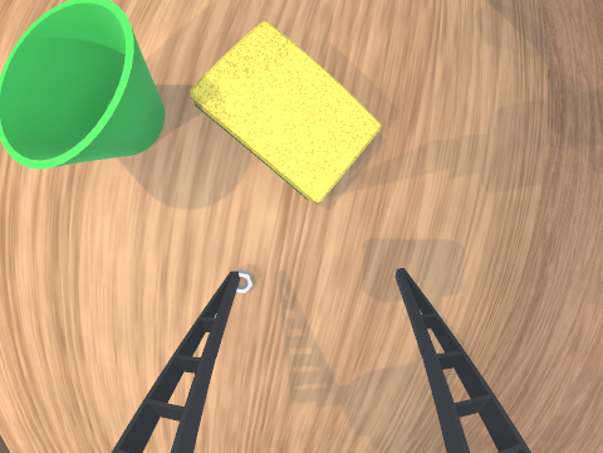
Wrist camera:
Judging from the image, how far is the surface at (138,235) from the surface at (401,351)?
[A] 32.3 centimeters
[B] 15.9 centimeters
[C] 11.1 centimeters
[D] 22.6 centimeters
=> D
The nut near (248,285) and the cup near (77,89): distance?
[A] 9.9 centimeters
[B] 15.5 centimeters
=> B
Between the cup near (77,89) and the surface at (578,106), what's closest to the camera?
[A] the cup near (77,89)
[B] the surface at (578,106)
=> A
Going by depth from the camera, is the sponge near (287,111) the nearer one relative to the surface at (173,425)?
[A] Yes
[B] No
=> A
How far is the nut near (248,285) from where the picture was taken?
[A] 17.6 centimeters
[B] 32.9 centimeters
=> A
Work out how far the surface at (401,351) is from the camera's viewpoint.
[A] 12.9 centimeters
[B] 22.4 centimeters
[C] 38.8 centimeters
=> B
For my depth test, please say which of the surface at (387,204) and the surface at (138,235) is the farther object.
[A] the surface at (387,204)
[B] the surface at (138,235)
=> A
